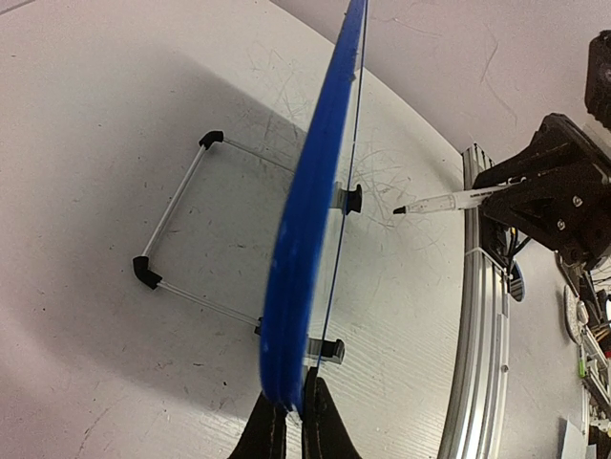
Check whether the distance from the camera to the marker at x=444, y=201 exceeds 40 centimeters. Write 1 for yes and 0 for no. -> 0
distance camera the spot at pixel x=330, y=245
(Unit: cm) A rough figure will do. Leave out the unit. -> 32
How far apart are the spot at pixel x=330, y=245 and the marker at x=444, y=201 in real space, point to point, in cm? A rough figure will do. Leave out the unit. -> 16
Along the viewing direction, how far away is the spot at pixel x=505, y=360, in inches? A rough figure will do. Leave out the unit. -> 14
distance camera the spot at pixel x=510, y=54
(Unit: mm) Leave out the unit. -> 458
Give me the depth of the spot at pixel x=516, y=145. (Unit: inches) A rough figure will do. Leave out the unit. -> 23
